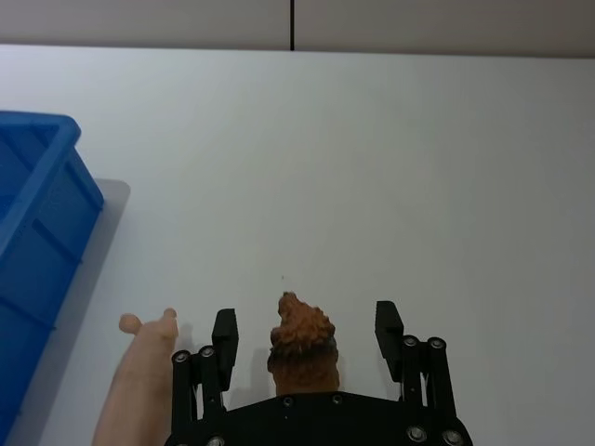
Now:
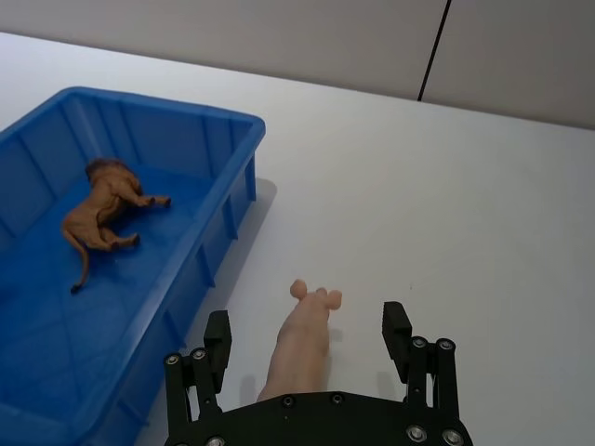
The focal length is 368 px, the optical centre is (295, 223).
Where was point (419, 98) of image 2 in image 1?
[292, 48]
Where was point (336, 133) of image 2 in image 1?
[196, 107]
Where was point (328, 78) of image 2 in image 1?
[185, 40]
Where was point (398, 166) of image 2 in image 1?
[267, 135]
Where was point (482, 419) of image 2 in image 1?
hidden
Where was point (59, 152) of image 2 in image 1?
out of view
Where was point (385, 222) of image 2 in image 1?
[254, 204]
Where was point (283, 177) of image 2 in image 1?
[136, 172]
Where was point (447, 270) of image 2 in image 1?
[322, 246]
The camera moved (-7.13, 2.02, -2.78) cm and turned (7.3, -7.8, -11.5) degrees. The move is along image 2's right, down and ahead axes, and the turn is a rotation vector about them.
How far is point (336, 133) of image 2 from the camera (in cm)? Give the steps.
Same point in image 1: (196, 107)
Lens distortion: small
Without the rotation = (196, 107) rotated by (-7.3, 7.8, 11.5) degrees = (269, 147)
Disparity in x = 269 − 336 = -67 px
Pixels from centre = 269 − 295 = -26 px
Depth = (focal length × move right − pixels from centre × move ahead) ÷ disparity = (368 × (-7.13) − (-26) × (-2.78)) ÷ (-67) = (-2623.84 − 72.28) ÷ (-67) = -2696.12 ÷ (-67) = 40.2 cm
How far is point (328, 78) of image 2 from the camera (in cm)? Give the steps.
Same point in image 1: (185, 40)
Lens distortion: small
Without the rotation = (185, 40) rotated by (-7.3, 7.8, 11.5) degrees = (273, 87)
Disparity in x = 273 − 328 = -55 px
Pixels from centre = 273 − 295 = -22 px
Depth = (focal length × move right − pixels from centre × move ahead) ÷ disparity = (368 × (-7.13) − (-22) × (-2.78)) ÷ (-55) = (-2623.84 − 61.16) ÷ (-55) = -2685 ÷ (-55) = 48.8 cm
